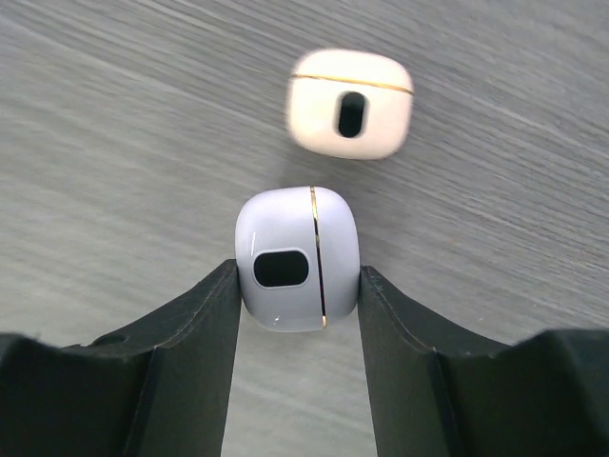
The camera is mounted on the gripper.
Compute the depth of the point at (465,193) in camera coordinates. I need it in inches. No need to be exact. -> 7in
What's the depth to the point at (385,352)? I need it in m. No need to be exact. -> 0.09m
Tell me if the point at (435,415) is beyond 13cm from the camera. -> Nope
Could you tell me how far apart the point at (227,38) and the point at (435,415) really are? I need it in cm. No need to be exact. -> 17cm
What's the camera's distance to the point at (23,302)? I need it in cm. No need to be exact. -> 19cm
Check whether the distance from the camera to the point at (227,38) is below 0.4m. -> Yep
